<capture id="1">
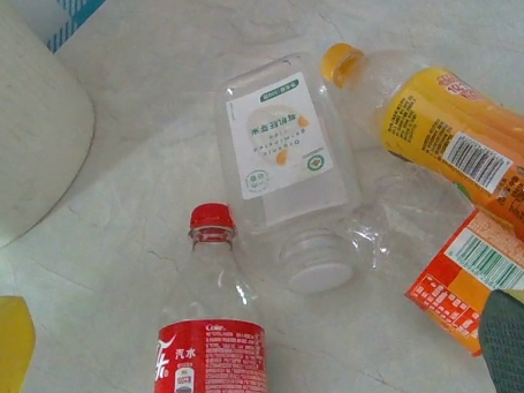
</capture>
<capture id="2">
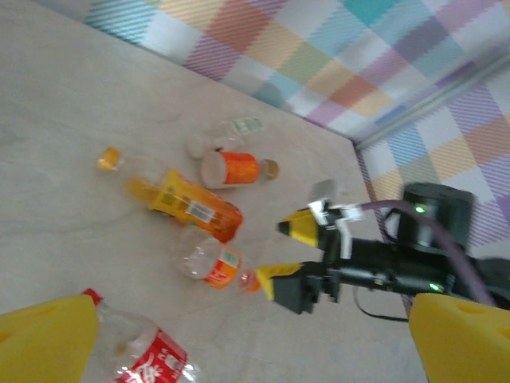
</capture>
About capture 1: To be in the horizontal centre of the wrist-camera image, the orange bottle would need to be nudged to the left.
